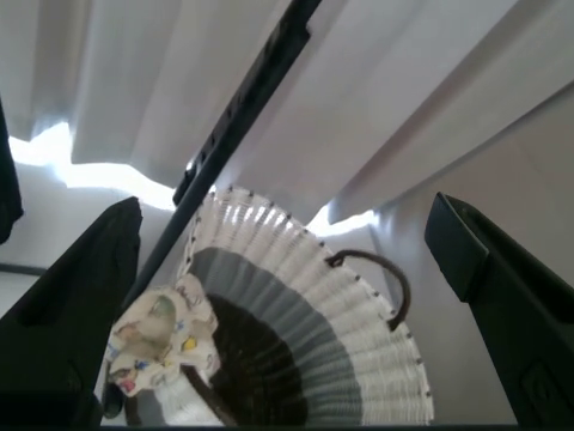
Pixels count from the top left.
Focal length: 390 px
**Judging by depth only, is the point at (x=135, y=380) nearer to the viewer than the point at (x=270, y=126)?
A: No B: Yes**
B: Yes

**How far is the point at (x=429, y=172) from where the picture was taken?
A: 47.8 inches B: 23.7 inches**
A: 47.8 inches

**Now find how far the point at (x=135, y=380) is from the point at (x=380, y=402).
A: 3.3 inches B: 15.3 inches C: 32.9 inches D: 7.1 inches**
B: 15.3 inches

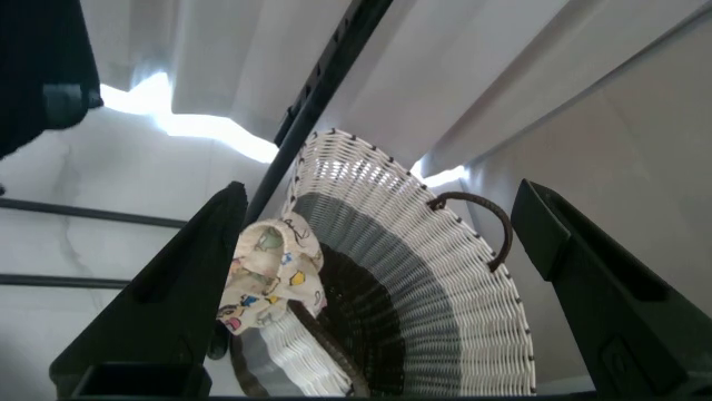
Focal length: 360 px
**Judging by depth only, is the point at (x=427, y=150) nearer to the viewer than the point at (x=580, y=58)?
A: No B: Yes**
A: No

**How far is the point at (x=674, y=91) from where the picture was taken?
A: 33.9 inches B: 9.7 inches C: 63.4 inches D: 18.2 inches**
A: 33.9 inches

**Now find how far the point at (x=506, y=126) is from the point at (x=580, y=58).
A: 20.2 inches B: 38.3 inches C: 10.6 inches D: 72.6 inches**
C: 10.6 inches

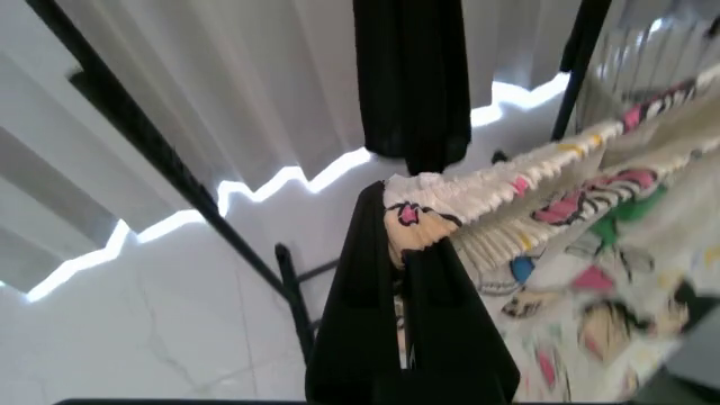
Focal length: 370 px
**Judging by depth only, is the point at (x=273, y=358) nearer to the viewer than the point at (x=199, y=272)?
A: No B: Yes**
B: Yes

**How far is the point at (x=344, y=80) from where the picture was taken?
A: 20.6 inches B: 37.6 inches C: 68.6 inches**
B: 37.6 inches

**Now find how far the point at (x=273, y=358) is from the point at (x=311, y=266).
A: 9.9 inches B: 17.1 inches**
A: 9.9 inches

